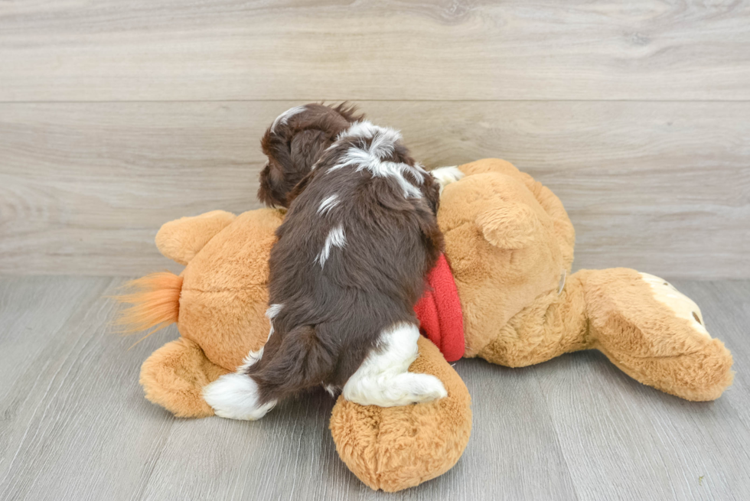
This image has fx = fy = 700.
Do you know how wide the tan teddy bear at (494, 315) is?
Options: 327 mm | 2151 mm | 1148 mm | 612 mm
327 mm
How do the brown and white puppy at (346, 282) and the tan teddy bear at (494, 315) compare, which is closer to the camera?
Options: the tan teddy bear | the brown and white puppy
the brown and white puppy
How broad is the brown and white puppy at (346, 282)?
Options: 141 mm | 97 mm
141 mm
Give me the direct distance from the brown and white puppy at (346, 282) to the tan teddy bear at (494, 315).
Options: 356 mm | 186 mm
186 mm
